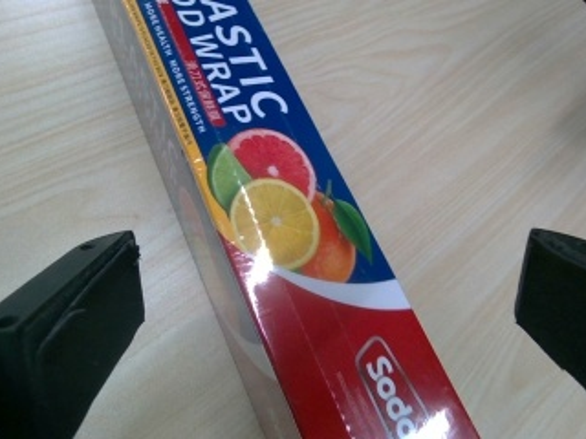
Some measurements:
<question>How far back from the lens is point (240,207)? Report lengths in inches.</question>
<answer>4.9</answer>
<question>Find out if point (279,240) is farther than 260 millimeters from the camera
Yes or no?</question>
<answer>No.</answer>
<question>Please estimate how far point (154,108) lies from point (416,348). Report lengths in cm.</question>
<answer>12.7</answer>
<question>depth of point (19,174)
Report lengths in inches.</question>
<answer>6.4</answer>
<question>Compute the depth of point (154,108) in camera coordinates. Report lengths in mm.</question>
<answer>152</answer>
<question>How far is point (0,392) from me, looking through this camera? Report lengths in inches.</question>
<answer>2.2</answer>
